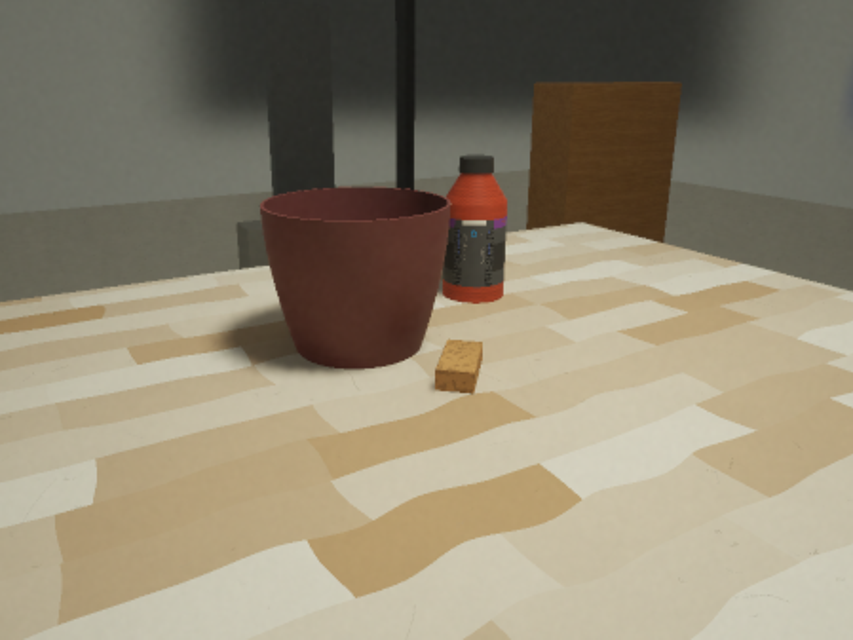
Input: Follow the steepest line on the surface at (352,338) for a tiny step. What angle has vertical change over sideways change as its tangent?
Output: 75 deg.
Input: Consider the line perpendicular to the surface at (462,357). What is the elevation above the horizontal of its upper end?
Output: 90 deg.
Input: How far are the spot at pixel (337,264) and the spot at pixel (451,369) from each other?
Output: 97 mm.
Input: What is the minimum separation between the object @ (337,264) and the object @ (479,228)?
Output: 60 mm.
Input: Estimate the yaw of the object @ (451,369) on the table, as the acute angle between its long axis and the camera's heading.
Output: 10 deg.
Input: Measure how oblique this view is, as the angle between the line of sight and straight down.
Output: 70 deg.
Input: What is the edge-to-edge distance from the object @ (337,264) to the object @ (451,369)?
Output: 19 mm.
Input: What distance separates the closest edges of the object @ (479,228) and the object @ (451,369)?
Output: 125 mm.
